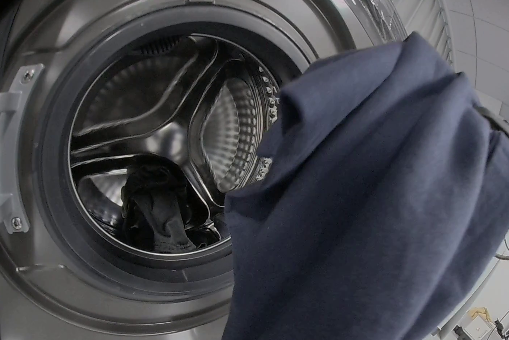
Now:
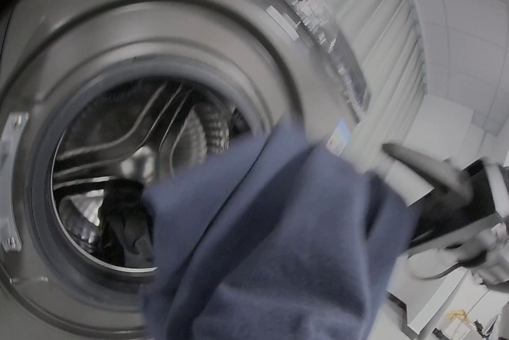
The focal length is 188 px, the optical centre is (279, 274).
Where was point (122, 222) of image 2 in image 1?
[150, 201]
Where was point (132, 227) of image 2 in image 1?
[161, 208]
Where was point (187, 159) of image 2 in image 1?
[215, 138]
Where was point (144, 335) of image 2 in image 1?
[174, 328]
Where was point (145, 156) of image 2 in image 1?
[173, 133]
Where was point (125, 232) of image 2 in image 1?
[154, 213]
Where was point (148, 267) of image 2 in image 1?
[181, 251]
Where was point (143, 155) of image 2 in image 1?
[171, 132]
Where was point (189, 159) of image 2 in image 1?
[217, 139]
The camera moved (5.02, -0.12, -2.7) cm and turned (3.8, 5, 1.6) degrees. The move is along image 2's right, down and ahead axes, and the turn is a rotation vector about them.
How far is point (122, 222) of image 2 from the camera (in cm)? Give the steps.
In image 1: (150, 201)
Lens distortion: too large to triangulate
Depth ≈ 29.8 cm
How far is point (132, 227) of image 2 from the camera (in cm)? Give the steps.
In image 1: (161, 208)
Lens distortion: too large to triangulate
Depth ≈ 30.4 cm
